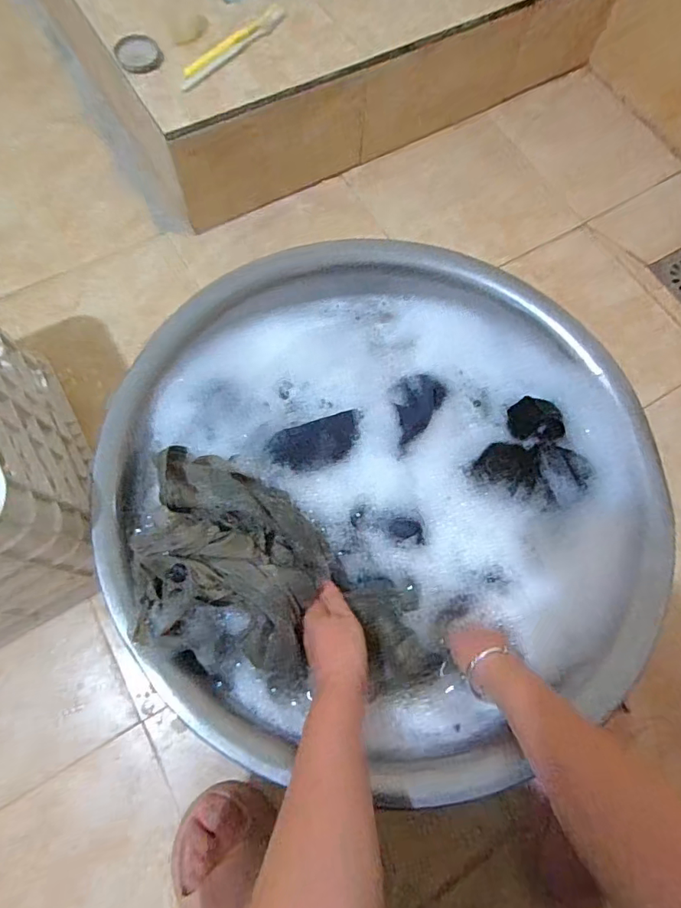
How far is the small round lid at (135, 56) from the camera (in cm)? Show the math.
Endpoints: (114, 54), (163, 54)
True span: about 6.3 cm
Apparent span = 163 - 114 = 49 px
Focal length: about 490 px
Distance from the camera = focal length * true span / apparent span = 490 * 6.3 / 49 = 63.0 cm
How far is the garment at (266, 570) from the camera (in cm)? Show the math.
Endpoints: (135, 529), (435, 672)
True span: about 30.1 cm
Apparent span = sqrt((435 - 135)^2 + (672 - 529)^2) = 332 px
Distance from the camera = focal length * true span / apparent span = 490 * 30.1 / 332 = 44.4 cm
